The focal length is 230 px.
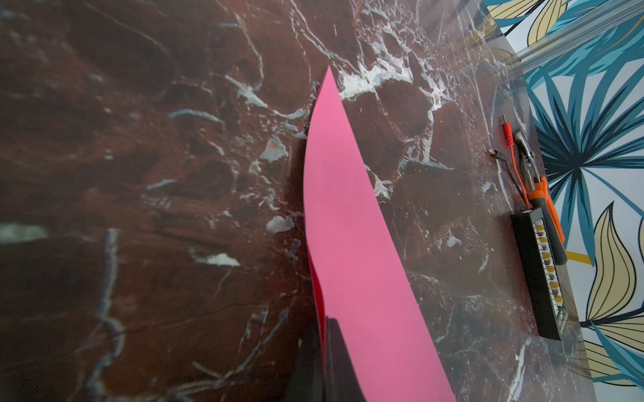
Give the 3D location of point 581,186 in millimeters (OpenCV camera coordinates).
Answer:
(550, -27, 475)

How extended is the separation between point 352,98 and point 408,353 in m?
0.147

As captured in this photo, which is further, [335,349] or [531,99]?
[531,99]

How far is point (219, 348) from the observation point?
0.255ft

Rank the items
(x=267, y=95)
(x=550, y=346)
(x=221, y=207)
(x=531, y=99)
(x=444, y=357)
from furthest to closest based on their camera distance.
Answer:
1. (x=531, y=99)
2. (x=550, y=346)
3. (x=444, y=357)
4. (x=267, y=95)
5. (x=221, y=207)

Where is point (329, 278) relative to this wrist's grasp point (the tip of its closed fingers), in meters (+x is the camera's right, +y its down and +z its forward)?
(0.004, -0.016, 0.011)

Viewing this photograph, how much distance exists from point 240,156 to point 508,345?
29.2 cm

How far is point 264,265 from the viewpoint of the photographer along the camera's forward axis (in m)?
0.092

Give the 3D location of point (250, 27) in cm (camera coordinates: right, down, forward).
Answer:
(-3.4, -7.7, 10.8)

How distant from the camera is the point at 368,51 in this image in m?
0.163

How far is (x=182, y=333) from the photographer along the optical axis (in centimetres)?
7.3

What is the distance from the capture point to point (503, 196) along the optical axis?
0.287m

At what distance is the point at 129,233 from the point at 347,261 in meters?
0.088

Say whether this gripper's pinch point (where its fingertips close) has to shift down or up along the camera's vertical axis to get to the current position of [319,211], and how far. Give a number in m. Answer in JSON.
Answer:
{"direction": "up", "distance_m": 0.045}

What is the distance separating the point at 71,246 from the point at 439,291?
192 millimetres

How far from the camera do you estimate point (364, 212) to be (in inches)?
5.05

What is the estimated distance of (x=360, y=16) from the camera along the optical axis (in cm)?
16.5

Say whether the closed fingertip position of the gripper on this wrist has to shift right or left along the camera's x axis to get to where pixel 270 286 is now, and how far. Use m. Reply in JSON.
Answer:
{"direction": "left", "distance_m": 0.021}

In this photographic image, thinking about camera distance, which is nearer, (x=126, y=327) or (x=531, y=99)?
(x=126, y=327)

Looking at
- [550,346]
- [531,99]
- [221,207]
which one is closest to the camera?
[221,207]

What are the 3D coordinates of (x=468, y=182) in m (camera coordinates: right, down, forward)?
(0.149, -0.017, 0.229)

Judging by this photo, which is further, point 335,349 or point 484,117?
point 484,117

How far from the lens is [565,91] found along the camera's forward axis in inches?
20.12

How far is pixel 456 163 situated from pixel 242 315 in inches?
8.73

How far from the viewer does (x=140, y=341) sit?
6.6 centimetres

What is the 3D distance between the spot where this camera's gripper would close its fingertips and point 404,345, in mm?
65

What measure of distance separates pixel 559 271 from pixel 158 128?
600 mm
